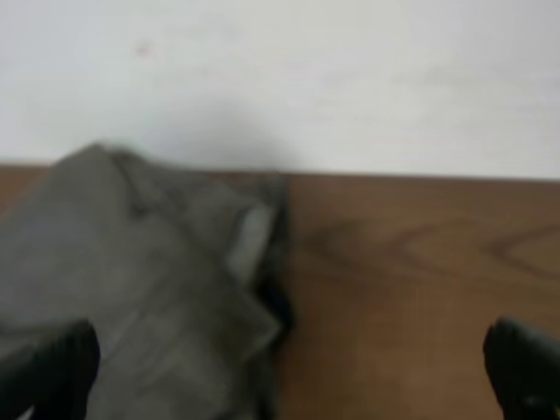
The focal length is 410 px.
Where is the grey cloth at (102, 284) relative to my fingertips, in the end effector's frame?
left: 6.2 inches, down: 5.7 inches, forward: 7.9 inches
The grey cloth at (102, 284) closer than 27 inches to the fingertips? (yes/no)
yes
